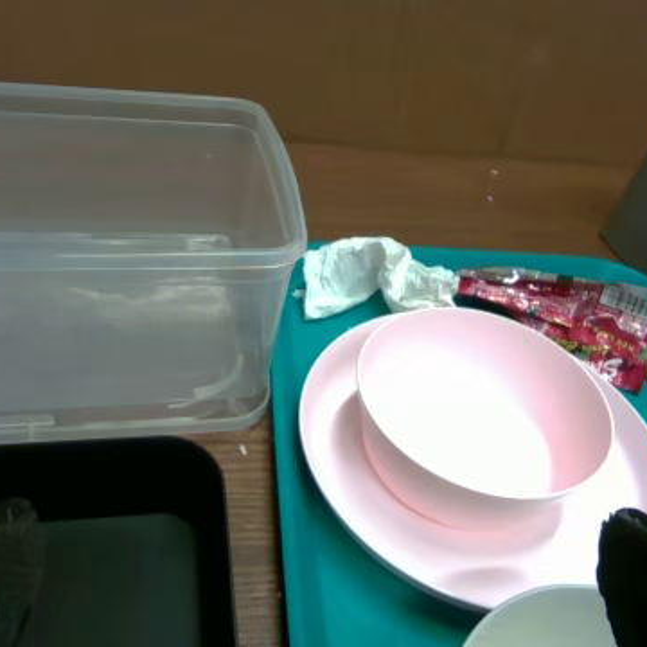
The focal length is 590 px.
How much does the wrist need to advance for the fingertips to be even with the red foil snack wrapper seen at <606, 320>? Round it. 0.26 m
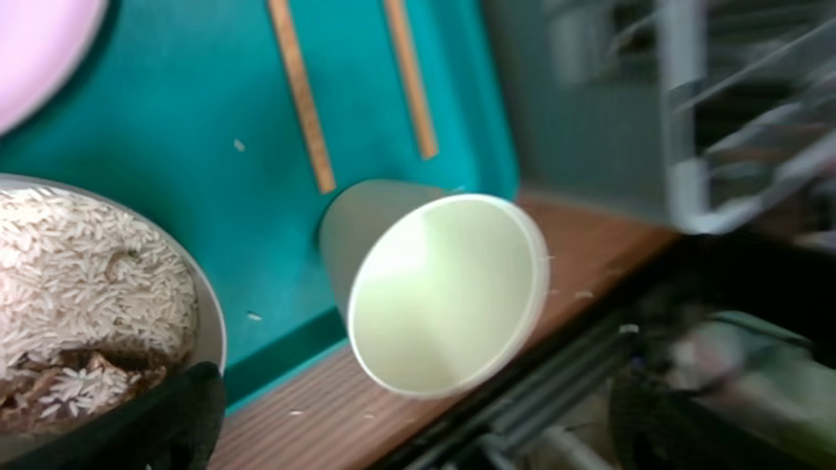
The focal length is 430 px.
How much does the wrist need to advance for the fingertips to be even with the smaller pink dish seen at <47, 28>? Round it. 0.08 m
